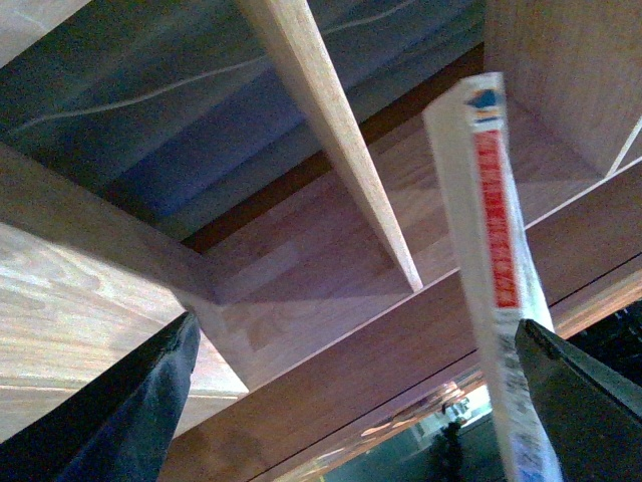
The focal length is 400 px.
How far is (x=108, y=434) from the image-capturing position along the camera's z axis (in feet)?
0.21

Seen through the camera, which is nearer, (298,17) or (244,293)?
(298,17)

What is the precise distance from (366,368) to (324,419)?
0.420ft

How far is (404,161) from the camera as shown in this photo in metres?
0.73

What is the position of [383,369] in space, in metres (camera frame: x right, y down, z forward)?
(0.120, 0.233, 0.755)

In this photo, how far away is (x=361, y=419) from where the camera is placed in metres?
0.75

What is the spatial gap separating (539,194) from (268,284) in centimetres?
48.6

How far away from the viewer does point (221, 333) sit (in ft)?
2.33

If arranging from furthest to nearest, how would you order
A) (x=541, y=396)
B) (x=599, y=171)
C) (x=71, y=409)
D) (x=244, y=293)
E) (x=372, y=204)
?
(x=244, y=293), (x=599, y=171), (x=372, y=204), (x=541, y=396), (x=71, y=409)

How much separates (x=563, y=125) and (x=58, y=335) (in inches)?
28.76

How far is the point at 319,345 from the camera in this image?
0.69 meters

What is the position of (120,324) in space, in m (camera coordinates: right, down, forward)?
(-0.239, 0.094, 0.476)

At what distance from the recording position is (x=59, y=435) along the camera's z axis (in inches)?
2.40

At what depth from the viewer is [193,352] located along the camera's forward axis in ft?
0.33

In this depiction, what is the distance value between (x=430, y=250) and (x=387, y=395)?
0.29m

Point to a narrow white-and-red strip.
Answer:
[492, 232]

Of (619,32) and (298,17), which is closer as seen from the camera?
(298,17)

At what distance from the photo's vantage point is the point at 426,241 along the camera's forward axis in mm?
663
